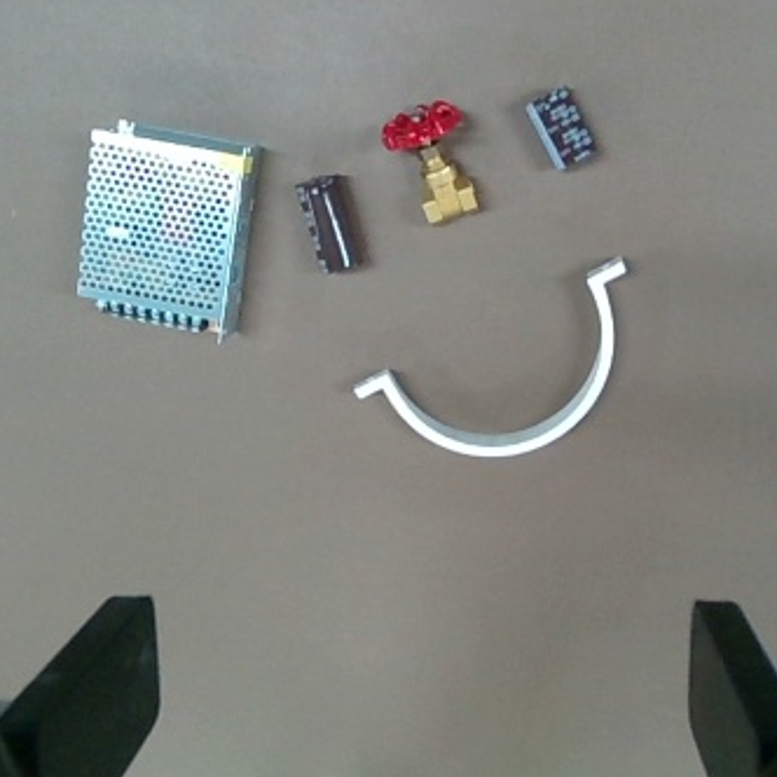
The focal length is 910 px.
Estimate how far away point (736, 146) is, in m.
0.594
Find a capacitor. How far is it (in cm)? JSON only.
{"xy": [333, 223], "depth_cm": 59.1}
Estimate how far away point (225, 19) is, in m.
0.592
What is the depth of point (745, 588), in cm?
65.2
